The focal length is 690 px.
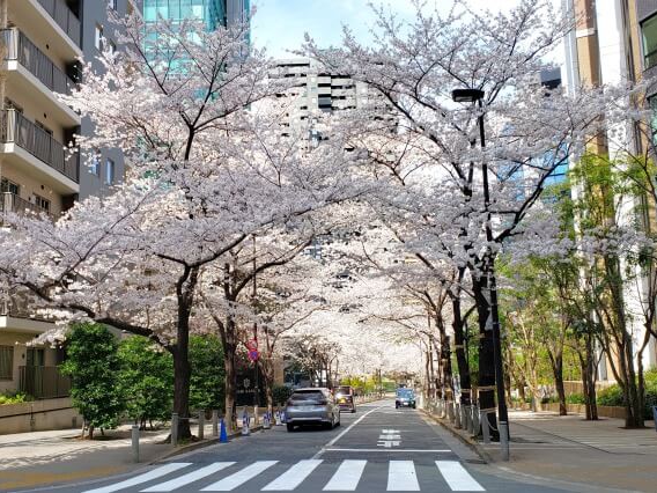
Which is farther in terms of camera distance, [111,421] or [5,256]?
[111,421]

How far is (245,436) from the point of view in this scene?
955 inches

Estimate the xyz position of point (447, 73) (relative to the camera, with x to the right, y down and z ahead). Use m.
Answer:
(3.49, -5.10, 20.57)

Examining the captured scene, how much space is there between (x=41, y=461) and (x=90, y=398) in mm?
5426

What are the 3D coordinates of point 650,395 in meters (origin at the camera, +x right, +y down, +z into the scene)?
(12.51, 5.77, 27.28)

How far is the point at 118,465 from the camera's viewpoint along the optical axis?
15.3 m

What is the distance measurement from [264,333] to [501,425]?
2385 cm

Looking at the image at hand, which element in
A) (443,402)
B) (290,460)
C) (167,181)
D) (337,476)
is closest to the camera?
(337,476)

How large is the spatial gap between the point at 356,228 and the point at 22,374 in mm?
14843

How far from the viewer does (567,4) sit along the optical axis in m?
48.9

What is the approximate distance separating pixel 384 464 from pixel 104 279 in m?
9.70

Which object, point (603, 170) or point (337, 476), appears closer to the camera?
point (337, 476)

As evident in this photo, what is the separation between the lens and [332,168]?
19899 millimetres

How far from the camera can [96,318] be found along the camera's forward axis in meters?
19.0

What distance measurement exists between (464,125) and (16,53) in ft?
55.7

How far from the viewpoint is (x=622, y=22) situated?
35.3 metres

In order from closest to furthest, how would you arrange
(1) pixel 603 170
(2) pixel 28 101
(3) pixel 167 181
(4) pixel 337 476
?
(4) pixel 337 476 → (3) pixel 167 181 → (1) pixel 603 170 → (2) pixel 28 101

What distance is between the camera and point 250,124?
20841mm

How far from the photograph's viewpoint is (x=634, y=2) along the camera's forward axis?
32433 millimetres

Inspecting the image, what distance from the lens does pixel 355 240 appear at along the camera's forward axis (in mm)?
31882

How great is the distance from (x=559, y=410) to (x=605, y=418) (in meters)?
5.90

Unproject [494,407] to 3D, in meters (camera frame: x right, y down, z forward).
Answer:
(4.70, 4.57, 19.80)

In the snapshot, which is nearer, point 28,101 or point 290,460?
point 290,460
